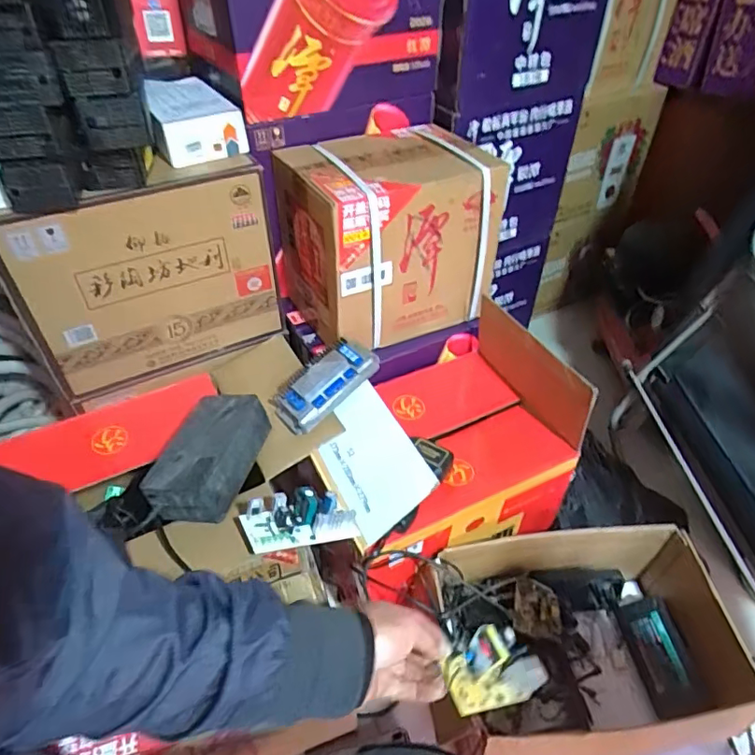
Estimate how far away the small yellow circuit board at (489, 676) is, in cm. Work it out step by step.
Edge pixels: (460, 716), (536, 654)
Actual span ≈ 9.7 cm
Span in pixels = sqrt((536 - 460)^2 + (716 - 654)^2) = 98 px
Focal length ≈ 530 px
Distance from the camera = focal length * actual span / span in pixels = 530 * 9.7 / 98 = 52.5 cm
